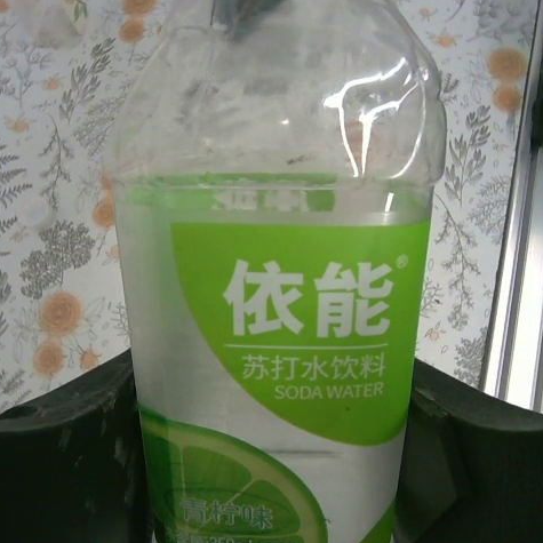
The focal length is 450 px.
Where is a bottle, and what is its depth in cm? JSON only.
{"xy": [274, 151], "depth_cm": 6.5}
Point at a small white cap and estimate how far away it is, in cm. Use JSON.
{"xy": [36, 214], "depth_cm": 44.4}
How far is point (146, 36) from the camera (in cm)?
49.1
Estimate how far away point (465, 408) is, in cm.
7.8
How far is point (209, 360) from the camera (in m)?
0.071
